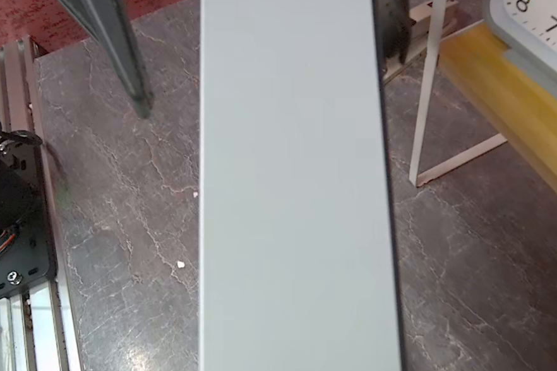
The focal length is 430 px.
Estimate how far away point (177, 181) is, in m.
0.488
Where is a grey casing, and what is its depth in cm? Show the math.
Location: (300, 248)
Opposite edges: (199, 275), (396, 270)
Apparent span = √((396 - 199)² + (275 - 270)²) = 197 px
Actual span ≈ 4.0 cm
Distance from the camera = focal length × actual span / apparent span = 430 × 4.0 / 197 = 8.7 cm
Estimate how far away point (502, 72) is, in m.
0.296
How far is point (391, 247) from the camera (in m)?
0.088
